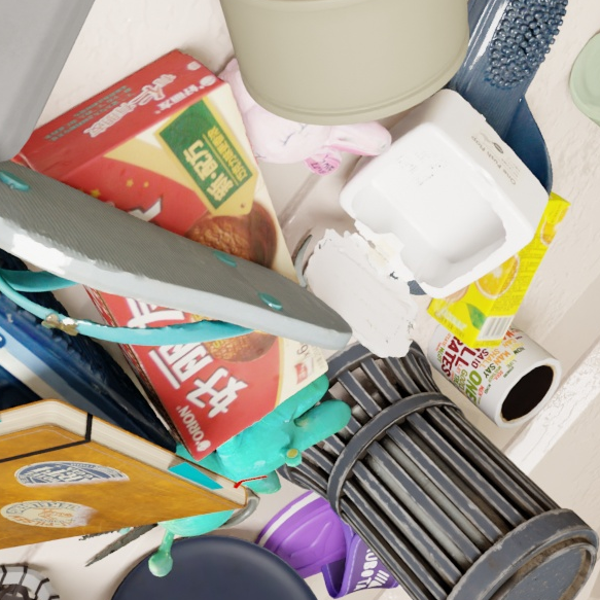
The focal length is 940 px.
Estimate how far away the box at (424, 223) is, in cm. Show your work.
Opposite edges: (327, 306), (508, 145)
Physical size ≈ 15.2 cm
Size in the image = √((508 − 327)² + (306 − 145)²) = 242 px
Distance from the camera = focal length × physical size / size in the image = 940 × 15.2 / 242 = 59.0 cm
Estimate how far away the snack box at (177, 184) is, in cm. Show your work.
Opposite edges: (99, 92), (273, 411)
Physical size ≈ 21.9 cm
Size in the image = √((273 − 99)² + (411 − 92)²) = 363 px
Distance from the camera = focal length × physical size / size in the image = 940 × 21.9 / 363 = 56.7 cm
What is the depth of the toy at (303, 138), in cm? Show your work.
Opposite edges: (219, 75), (387, 148)
Physical size ≈ 10.9 cm
Size in the image = √((387 − 219)² + (148 − 75)²) = 183 px
Distance from the camera = focal length × physical size / size in the image = 940 × 10.9 / 183 = 56.0 cm
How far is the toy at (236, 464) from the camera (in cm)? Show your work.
Opposite edges: (147, 562), (349, 409)
Physical size ≈ 18.7 cm
Size in the image = √((349 − 147)² + (562 − 409)²) = 253 px
Distance from the camera = focal length × physical size / size in the image = 940 × 18.7 / 253 = 69.5 cm
